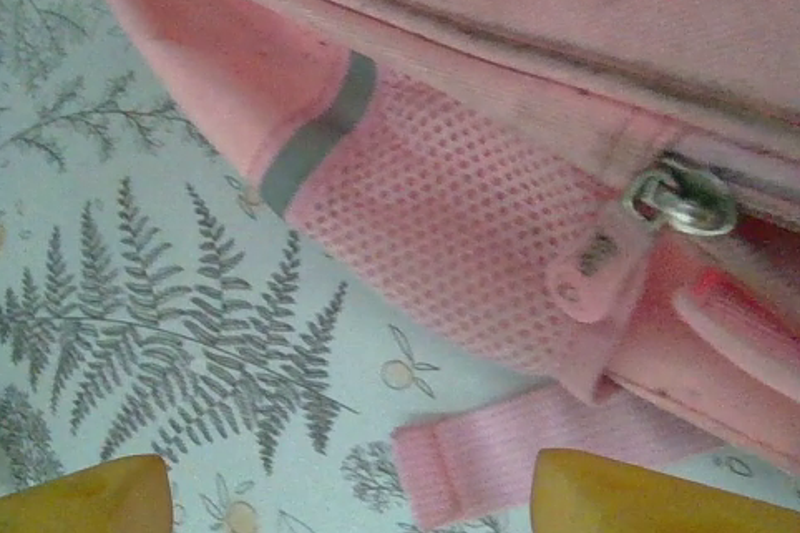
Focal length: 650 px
Q1. If a crop box centered on the grey strip near <319, 140> were slid until it was centered on the metal zip puller near <671, 198>, would it slide left or right?
A1. right

Q2. Would the metal zip puller near <671, 198> take up more of the picture if it were relocated to the grey strip near <319, 140>'s position?
A2. no

Q3. Does reaching the grey strip near <319, 140> with the camera take a longer move than reaching the metal zip puller near <671, 198>?
A3. yes

Q4. On the horizontal interval spanning the centers of the metal zip puller near <671, 198> and the grey strip near <319, 140>, which end, left or right, is the grey strip near <319, 140> at?
A4. left

